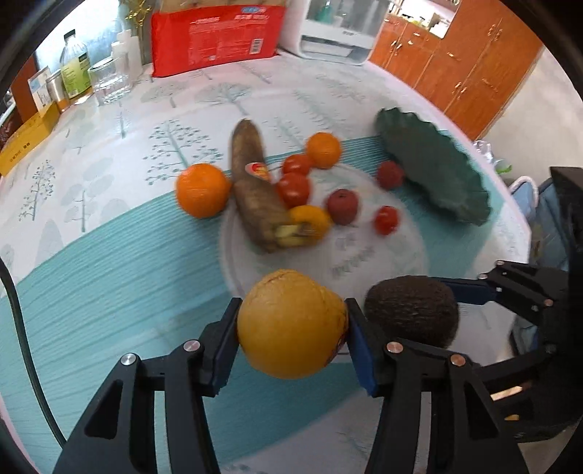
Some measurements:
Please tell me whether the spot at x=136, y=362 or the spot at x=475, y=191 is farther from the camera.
The spot at x=475, y=191
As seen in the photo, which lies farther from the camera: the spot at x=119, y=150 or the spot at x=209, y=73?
The spot at x=209, y=73
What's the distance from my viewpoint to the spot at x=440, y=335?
About 4.2 inches
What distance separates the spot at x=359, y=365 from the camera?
About 3.2 inches
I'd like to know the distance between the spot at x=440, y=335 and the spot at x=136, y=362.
About 6.2 inches
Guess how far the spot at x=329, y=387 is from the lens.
About 5.6 inches
